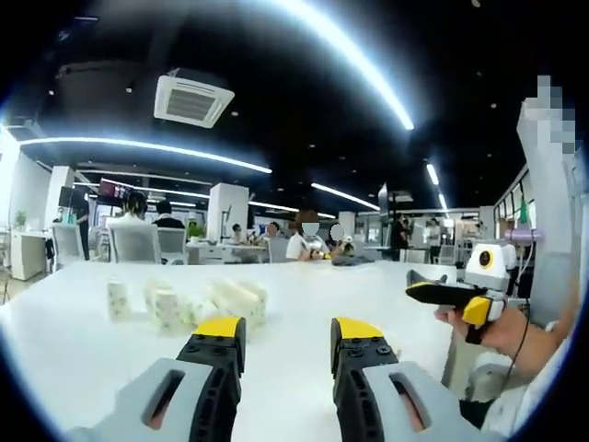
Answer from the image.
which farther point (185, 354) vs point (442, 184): point (442, 184)
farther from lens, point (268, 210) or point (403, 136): point (268, 210)
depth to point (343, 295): 0.63 m
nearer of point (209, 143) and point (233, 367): point (233, 367)
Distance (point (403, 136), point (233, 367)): 3.46 m
